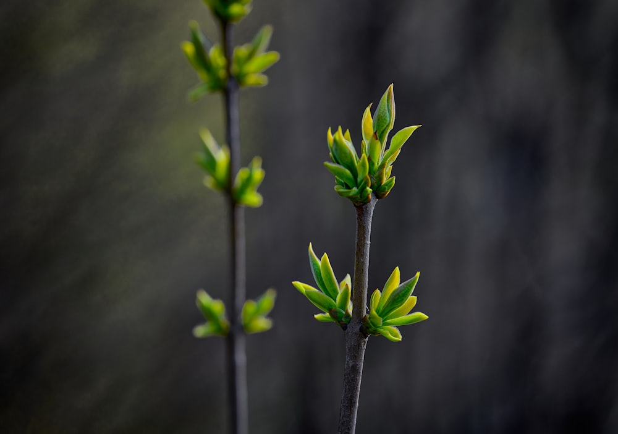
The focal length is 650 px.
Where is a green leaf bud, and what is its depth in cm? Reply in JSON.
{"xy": [384, 117], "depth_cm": 13.4}
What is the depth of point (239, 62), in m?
0.178
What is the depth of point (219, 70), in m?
0.174
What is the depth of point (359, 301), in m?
0.135
